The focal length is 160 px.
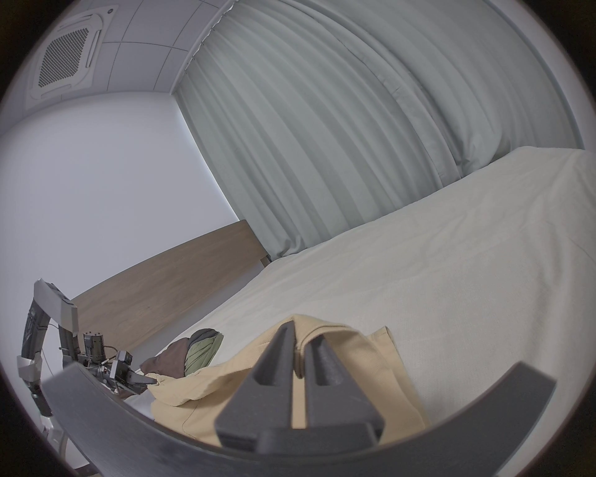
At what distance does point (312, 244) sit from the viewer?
1217 millimetres

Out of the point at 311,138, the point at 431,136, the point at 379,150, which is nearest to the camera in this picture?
the point at 431,136

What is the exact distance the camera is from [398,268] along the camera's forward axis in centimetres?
33.5

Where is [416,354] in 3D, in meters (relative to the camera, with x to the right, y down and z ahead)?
(0.144, 0.139, 0.140)

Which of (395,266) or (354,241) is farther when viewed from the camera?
(354,241)

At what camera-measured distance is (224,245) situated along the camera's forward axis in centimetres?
118.5

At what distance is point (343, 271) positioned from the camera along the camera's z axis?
1.642 feet

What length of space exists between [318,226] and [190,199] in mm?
1074

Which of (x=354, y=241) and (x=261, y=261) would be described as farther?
(x=261, y=261)

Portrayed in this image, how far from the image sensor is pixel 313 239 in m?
1.208

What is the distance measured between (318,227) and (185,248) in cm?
94.9

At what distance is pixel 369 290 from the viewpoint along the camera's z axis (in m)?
0.328

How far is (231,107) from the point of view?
3.485 ft

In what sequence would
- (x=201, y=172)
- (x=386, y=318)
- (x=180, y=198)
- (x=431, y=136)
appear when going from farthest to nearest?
(x=201, y=172)
(x=180, y=198)
(x=431, y=136)
(x=386, y=318)

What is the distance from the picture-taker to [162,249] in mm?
887

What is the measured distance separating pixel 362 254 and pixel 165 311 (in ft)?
3.476

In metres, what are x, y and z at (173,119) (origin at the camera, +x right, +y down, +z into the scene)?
(-1.374, -1.327, 1.239)

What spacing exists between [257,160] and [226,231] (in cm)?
61.5

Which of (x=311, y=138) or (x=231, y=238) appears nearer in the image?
(x=311, y=138)

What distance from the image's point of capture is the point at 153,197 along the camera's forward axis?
94.5 centimetres

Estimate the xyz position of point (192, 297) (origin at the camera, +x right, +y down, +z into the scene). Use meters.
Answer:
(-0.651, 0.363, 0.864)

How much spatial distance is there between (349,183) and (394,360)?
3.047 ft

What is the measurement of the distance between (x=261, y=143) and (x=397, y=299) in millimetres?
1269
